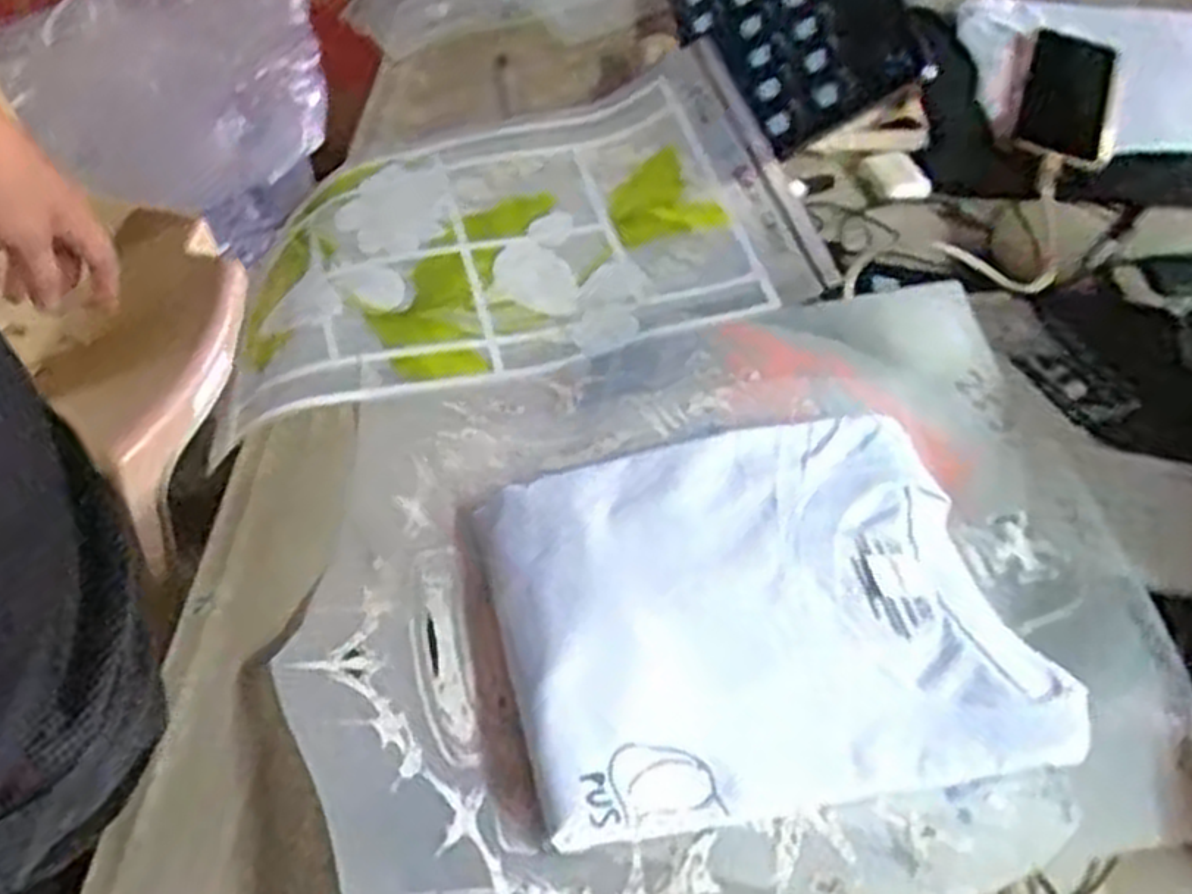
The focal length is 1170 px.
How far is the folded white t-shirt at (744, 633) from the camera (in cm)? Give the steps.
Edge pixels: (535, 784), (1085, 686)
True span ~ 29.1 cm
Apparent span = sqrt((1085 - 535)**2 + (784 - 686)**2) = 559 px
Depth = focal length * true span / apparent span = 1170 * 29.1 / 559 = 60.9 cm
